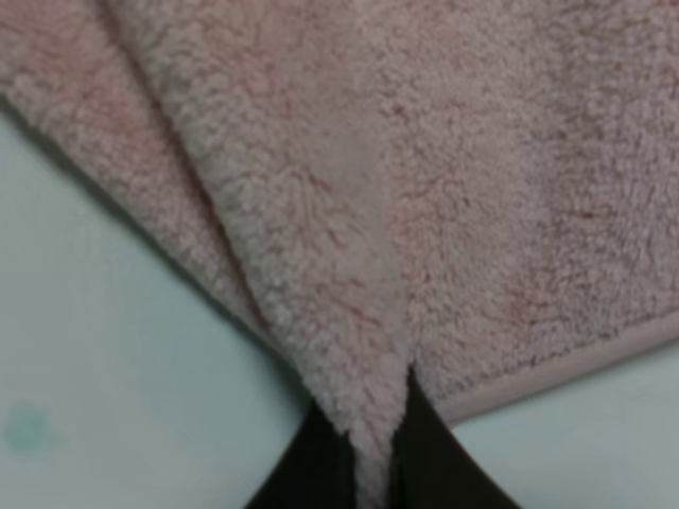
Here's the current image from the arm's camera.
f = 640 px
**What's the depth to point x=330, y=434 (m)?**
0.087

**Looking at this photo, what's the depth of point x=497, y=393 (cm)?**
11.7

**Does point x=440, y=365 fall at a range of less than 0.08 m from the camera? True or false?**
false

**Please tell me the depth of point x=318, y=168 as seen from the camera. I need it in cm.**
10.5

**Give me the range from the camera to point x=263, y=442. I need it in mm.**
121

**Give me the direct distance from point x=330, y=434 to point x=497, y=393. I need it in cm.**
4.2

